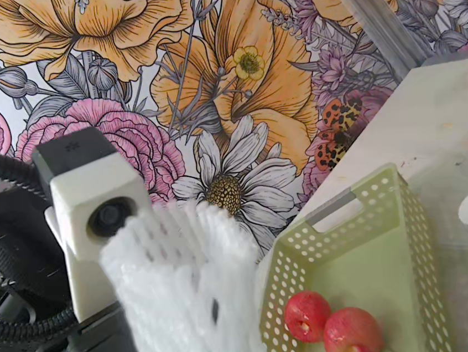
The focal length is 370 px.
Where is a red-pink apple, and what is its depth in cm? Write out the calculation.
Location: (352, 329)
Edges: (325, 344), (381, 332)
Size in pixels = √((381 − 325)² + (344 − 332)²) = 57 px
True size ≈ 6.0 cm
Depth = focal length × true size / size in pixels = 370 × 6.0 / 57 = 38.9 cm
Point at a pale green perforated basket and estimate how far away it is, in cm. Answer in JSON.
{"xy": [385, 274], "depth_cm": 46.7}
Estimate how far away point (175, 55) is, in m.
0.678
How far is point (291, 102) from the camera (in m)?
0.739
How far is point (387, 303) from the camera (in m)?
0.439
